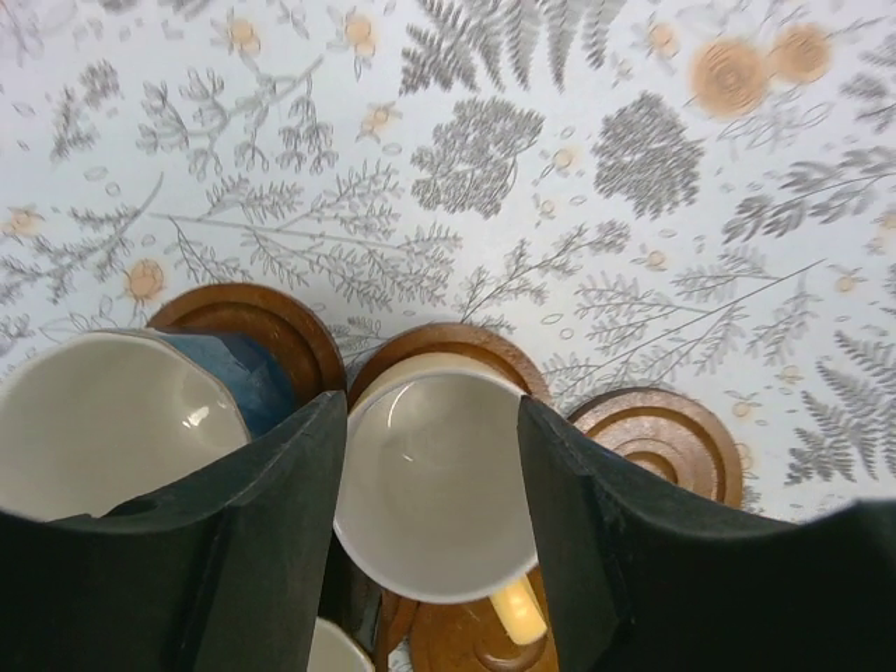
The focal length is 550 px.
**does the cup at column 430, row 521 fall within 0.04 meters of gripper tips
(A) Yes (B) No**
B

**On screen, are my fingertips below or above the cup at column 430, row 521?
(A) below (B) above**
B

